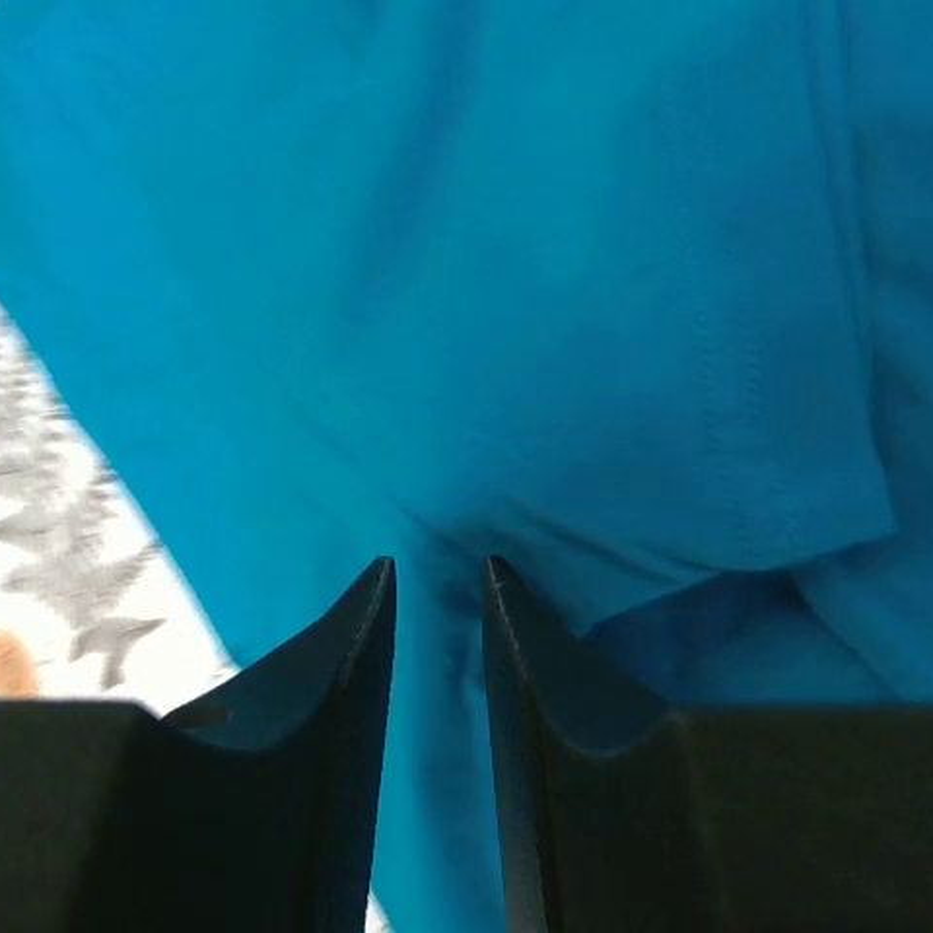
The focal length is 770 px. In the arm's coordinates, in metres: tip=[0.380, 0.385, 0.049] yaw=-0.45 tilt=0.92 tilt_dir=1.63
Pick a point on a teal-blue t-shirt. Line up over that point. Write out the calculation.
Teal-blue t-shirt: at (661, 306)
Going straight down, the gripper lands at: (469, 561)
Error right in the image ≈ 0.039 m
Error up in the image ≈ 0.050 m
Image right, in the arm's axes = (cos(yaw), sin(yaw)) = (cos(-0.45), sin(-0.45)) = (0.900, -0.435)
Image up, in the arm's axes = (-sin(yaw), cos(yaw)) = (0.435, 0.900)
Move = error right · image right + error up · image up = 0.039 · (0.900, -0.435) + 0.050 · (0.435, 0.900) = (0.057, 0.028) m
Target = tip + move = (0.380, 0.385) + (0.057, 0.028) = (0.437, 0.413) m
Distance to move = √(0.057² + 0.028²) = 0.064 m
Lined up already (within 0.02 m)? 0.064 ≥ 0.02, so no
